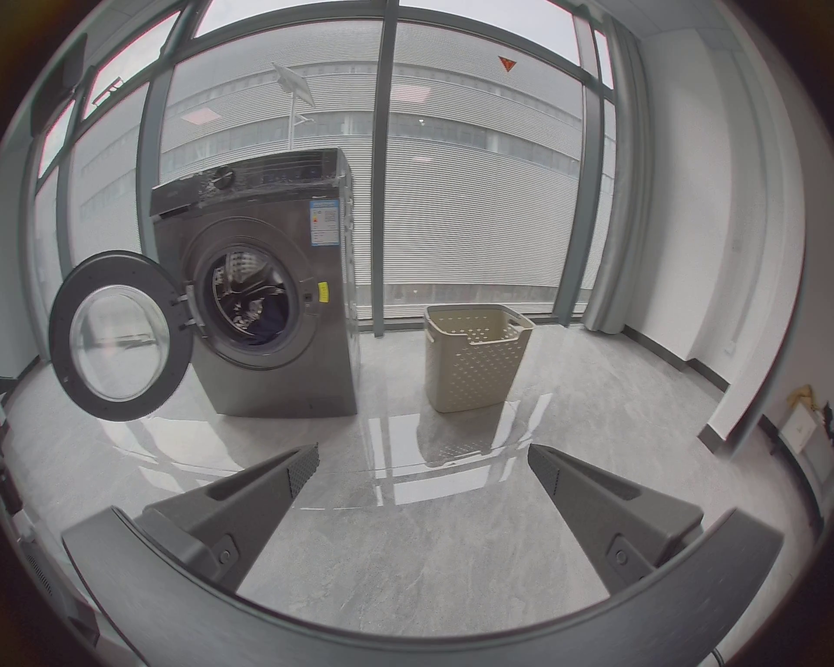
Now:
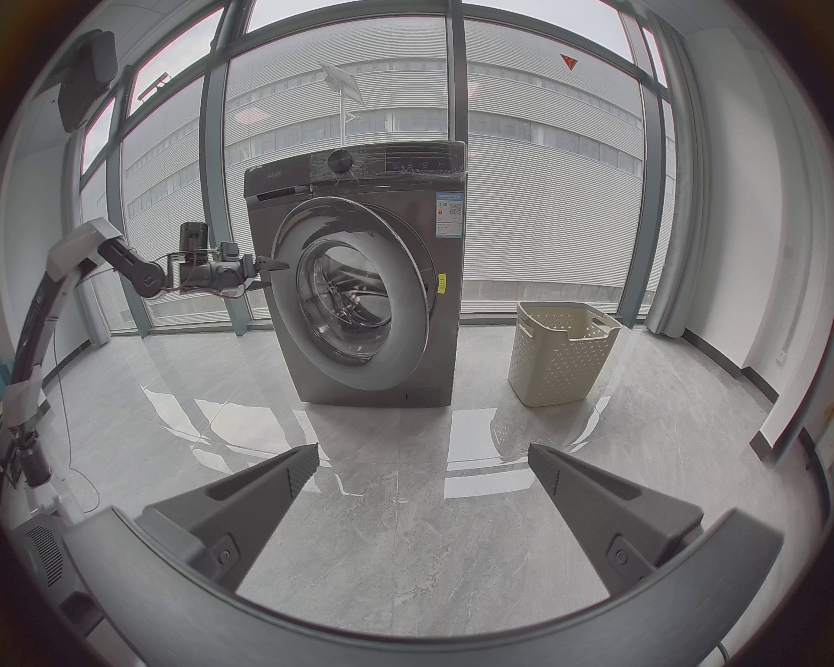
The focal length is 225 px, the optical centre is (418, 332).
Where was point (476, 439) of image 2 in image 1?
[381, 448]
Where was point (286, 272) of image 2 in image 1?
[188, 286]
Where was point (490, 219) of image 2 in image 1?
[412, 223]
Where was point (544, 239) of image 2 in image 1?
[470, 242]
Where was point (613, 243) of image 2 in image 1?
[546, 244]
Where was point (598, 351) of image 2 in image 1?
[509, 353]
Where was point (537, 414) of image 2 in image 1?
[450, 420]
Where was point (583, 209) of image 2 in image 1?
[511, 211]
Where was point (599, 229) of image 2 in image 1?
[530, 230]
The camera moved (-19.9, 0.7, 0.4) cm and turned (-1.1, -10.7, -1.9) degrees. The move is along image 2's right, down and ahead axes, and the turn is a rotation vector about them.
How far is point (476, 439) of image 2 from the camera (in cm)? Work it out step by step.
Same point in image 1: (381, 448)
Lens distortion: too large to triangulate
Depth ≈ 69.7 cm
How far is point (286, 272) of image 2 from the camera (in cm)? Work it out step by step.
Same point in image 1: (188, 286)
Lens distortion: too large to triangulate
Depth ≈ 56.3 cm
